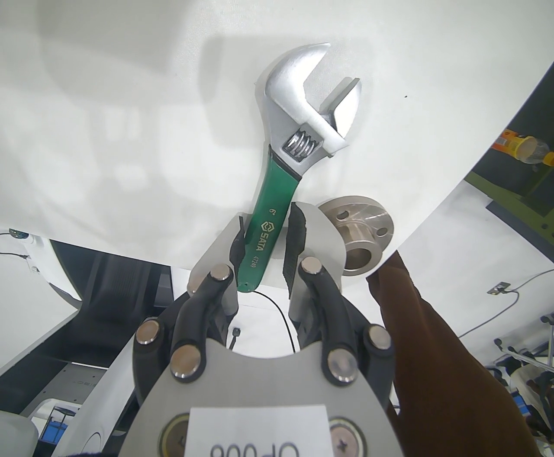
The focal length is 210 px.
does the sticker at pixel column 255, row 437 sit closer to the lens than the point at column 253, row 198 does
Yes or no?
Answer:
yes
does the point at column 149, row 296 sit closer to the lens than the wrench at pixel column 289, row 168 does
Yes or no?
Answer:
no
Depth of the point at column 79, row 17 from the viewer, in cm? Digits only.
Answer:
6.8
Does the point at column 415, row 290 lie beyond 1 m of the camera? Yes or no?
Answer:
no
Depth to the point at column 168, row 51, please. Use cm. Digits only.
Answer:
7.7
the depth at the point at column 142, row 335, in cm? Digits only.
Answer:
6.7
